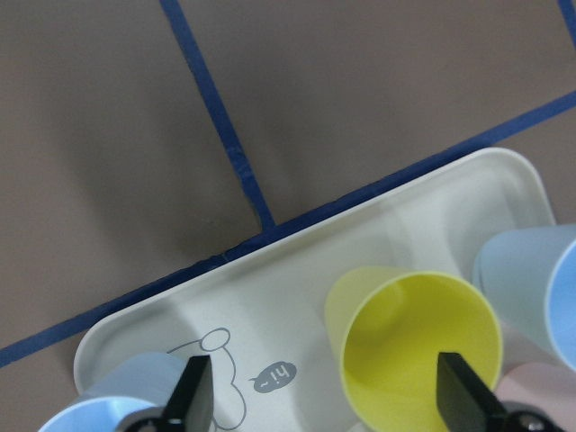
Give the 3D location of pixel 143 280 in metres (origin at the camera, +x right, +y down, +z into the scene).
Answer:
(-0.097, 0.043, 0.274)

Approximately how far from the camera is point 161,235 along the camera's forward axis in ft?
0.90

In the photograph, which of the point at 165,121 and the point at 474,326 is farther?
the point at 165,121

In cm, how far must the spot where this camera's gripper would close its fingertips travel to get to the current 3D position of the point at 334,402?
13.2

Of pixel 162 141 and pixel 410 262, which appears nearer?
pixel 162 141

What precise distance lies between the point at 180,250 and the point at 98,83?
0.391 feet

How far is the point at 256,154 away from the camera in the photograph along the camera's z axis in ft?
0.92

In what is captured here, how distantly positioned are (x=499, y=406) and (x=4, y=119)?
0.980 ft

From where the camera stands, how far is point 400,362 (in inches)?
10.03

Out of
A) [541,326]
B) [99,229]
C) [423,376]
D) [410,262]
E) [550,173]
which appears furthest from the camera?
[550,173]

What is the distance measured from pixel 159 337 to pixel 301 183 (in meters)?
0.14

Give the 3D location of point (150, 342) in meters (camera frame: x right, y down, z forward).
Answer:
(-0.092, 0.083, 0.270)

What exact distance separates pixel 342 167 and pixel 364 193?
0.079 ft

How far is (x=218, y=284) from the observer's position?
0.896ft

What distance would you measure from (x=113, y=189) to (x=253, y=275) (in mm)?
106

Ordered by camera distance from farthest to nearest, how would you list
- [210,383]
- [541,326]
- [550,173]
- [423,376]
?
[550,173], [423,376], [541,326], [210,383]

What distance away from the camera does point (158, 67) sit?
0.27 m

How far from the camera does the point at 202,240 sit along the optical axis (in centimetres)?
27.7

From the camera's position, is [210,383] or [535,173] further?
[535,173]

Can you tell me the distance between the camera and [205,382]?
0.14 metres

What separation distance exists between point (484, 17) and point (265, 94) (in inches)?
6.59

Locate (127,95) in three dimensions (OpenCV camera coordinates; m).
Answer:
(-0.106, -0.077, 0.268)

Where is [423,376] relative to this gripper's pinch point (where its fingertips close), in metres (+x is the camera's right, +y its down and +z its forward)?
(0.065, 0.036, 0.082)

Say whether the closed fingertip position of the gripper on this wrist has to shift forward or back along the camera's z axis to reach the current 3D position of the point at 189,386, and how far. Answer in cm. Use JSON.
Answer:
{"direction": "back", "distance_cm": 3.5}

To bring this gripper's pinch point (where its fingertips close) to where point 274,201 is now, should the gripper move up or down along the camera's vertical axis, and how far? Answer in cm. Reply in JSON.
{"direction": "up", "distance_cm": 6.8}

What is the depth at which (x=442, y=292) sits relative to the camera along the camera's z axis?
0.814 feet

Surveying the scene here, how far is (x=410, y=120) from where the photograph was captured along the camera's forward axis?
0.966 feet
